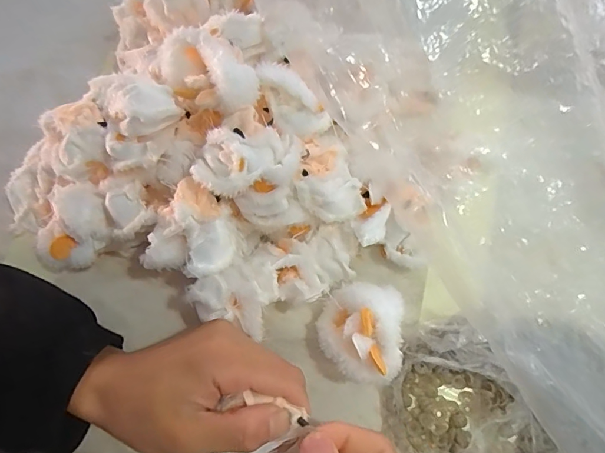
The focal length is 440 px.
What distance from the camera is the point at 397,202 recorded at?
1.019 ft

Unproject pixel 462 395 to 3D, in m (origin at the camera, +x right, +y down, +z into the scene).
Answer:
(0.110, 0.116, 0.307)

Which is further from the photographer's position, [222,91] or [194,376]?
[222,91]

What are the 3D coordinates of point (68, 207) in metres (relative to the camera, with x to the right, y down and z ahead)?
(-0.155, -0.013, 0.279)

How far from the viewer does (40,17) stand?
401mm

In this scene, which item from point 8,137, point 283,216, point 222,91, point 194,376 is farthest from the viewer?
point 8,137

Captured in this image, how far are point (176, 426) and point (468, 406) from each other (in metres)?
0.195

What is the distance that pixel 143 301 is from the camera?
314mm

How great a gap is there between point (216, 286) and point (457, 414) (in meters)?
0.182

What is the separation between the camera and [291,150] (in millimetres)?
272

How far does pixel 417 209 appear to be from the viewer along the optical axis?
1.029ft

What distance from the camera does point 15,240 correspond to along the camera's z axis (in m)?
0.321

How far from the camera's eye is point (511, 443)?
0.963ft

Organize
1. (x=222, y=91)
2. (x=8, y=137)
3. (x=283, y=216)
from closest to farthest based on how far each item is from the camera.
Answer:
(x=222, y=91) → (x=283, y=216) → (x=8, y=137)

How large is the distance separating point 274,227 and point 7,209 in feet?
0.709

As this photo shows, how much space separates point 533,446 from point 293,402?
16.9 cm

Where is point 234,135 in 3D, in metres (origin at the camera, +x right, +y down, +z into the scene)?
(-0.040, -0.054, 0.254)

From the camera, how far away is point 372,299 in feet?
0.946

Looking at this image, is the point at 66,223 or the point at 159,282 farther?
the point at 159,282

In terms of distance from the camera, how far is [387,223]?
0.312 m

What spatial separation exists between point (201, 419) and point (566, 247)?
260mm

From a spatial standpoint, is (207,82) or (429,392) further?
(429,392)

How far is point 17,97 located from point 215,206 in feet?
0.774
